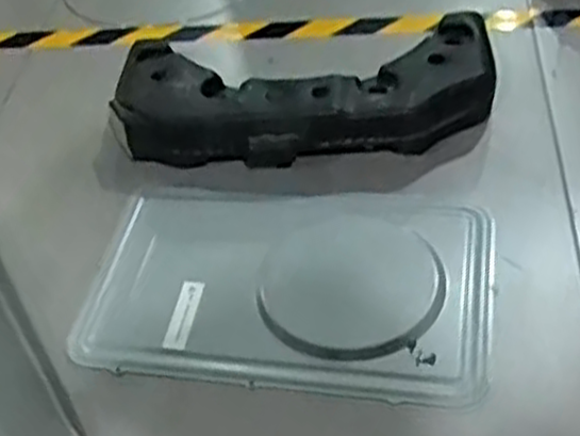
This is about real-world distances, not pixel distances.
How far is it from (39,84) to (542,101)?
0.72 m

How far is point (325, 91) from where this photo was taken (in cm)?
106.7

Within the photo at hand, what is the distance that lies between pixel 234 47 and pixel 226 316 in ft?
1.65

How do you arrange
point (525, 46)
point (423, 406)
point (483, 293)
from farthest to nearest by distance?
1. point (525, 46)
2. point (483, 293)
3. point (423, 406)

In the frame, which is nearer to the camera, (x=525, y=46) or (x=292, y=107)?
(x=292, y=107)

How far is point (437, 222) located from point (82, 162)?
0.49m

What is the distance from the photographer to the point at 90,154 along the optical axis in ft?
3.81

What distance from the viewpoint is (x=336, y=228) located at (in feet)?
3.30

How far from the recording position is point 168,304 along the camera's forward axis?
97.7 cm

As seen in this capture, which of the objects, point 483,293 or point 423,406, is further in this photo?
point 483,293

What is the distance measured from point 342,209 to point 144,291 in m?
0.25

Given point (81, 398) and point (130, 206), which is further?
point (130, 206)

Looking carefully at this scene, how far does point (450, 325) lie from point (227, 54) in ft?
2.04

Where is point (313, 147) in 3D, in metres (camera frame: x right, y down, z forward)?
(0.030, -0.090, 1.091)

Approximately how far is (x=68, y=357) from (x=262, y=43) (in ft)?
1.94

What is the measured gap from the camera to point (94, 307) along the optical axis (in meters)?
0.97

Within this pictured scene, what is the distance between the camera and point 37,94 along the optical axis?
1244mm

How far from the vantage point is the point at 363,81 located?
1127mm

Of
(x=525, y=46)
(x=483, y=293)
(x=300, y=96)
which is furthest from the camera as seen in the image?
(x=525, y=46)

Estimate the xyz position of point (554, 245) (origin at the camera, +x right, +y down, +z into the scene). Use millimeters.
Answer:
(303, 32, 971)

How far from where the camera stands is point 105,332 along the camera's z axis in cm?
94.4

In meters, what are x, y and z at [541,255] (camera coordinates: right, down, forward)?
(0.289, 0.043, 0.975)

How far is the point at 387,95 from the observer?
107.4 centimetres
